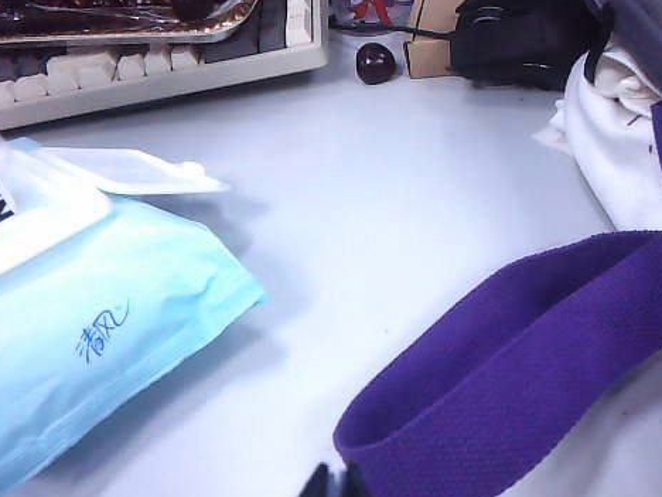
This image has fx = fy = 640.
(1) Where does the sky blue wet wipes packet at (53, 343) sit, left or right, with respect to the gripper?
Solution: left
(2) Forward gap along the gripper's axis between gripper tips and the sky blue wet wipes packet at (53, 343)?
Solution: 11.4 cm
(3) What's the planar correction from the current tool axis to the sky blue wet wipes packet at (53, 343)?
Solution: 11.9 cm to the left, 8.0 cm down
